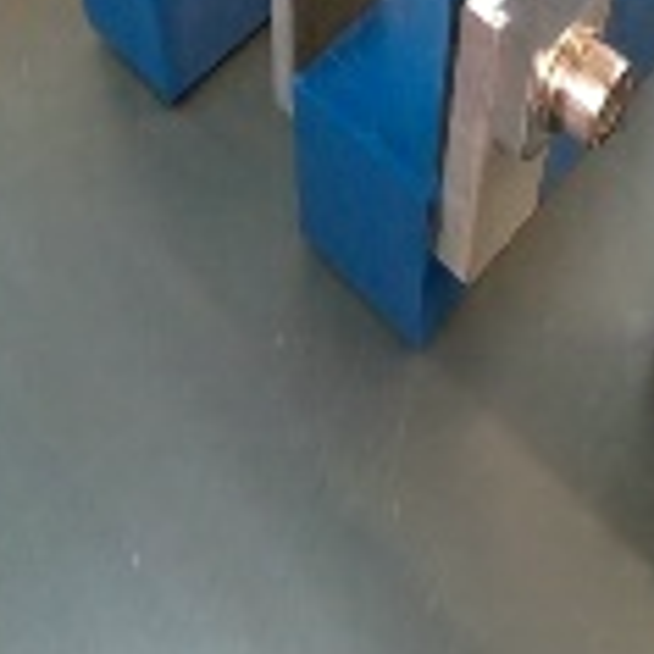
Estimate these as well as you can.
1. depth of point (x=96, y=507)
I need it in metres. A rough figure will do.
about 0.15 m
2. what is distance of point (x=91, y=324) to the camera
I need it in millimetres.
about 163 mm
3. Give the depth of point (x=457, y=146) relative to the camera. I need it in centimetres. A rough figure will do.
about 13 cm
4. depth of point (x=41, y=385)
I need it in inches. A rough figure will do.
about 6 in
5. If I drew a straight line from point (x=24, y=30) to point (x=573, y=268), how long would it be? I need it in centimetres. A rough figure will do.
about 13 cm
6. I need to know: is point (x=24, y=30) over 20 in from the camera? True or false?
false
